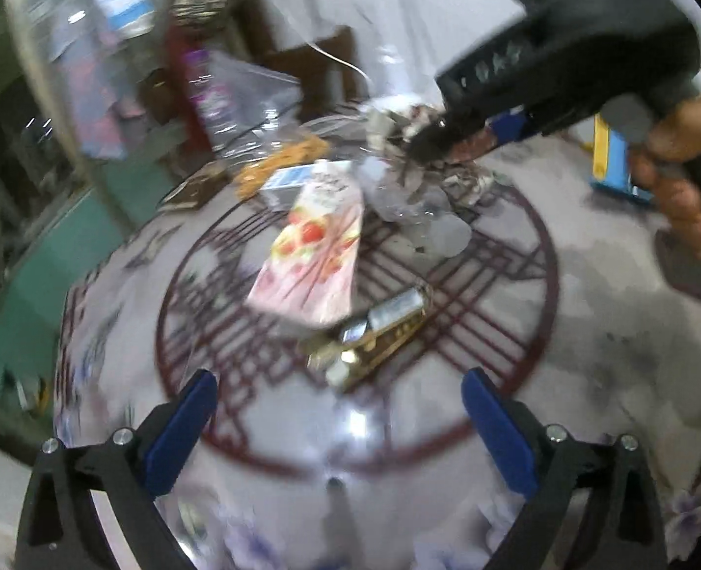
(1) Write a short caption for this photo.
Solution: Robot gripper over a cluttered patterned table
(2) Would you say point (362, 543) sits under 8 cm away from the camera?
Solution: nope
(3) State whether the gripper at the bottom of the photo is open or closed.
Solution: Open
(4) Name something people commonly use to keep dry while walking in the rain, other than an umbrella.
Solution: A raincoat
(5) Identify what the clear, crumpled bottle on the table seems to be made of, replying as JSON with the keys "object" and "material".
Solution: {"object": "clear bottle", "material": "plastic"}
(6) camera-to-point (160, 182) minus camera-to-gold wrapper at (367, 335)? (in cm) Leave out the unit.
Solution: 74.6
